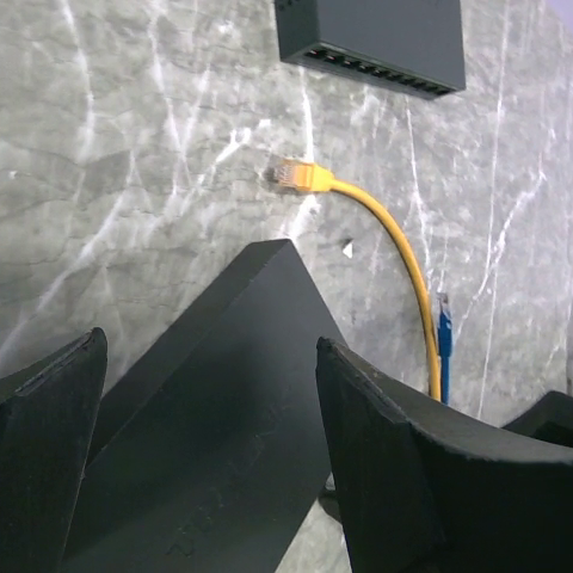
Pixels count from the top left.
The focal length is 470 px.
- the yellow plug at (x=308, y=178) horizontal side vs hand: Right
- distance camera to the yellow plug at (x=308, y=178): 22.0 cm
